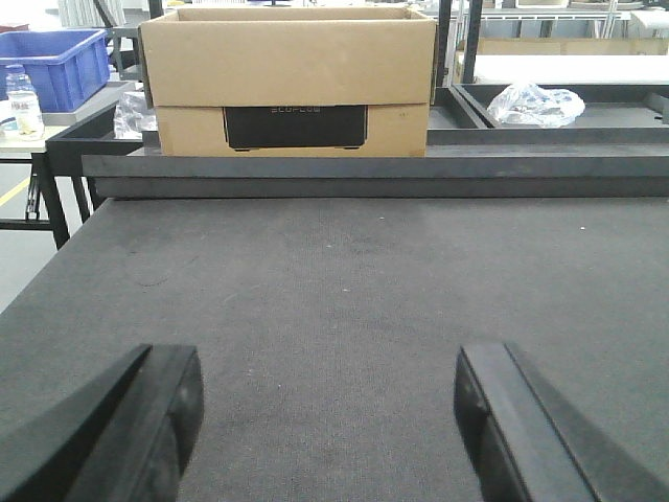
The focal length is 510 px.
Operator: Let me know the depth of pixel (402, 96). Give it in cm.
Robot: 87.3
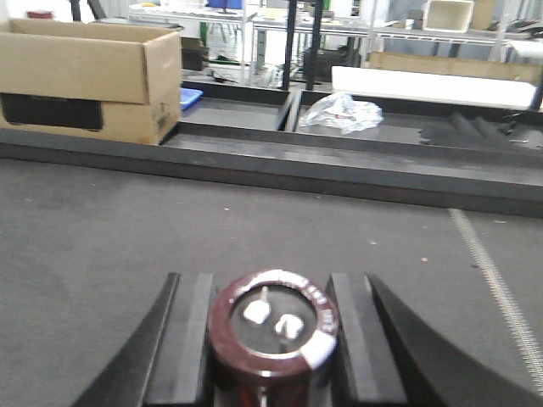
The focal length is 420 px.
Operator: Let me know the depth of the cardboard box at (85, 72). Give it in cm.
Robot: 93.3
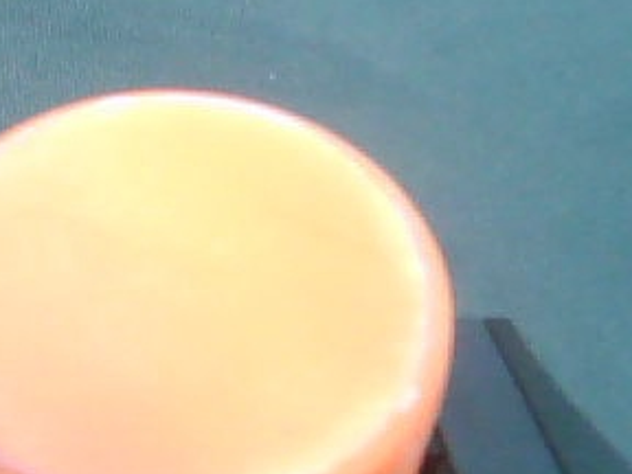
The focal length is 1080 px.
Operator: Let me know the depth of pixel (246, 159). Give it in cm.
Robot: 10.3
